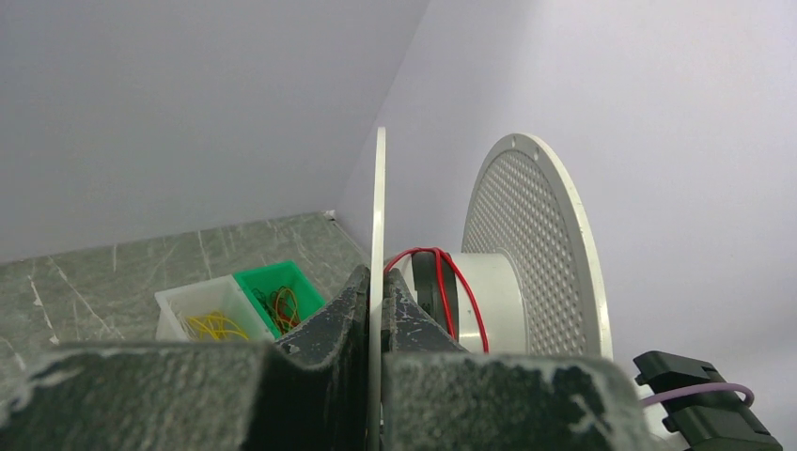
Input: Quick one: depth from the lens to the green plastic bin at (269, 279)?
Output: I'd estimate 73.6 cm.
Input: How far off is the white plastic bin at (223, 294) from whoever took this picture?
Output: Roughly 67.3 cm from the viewpoint.
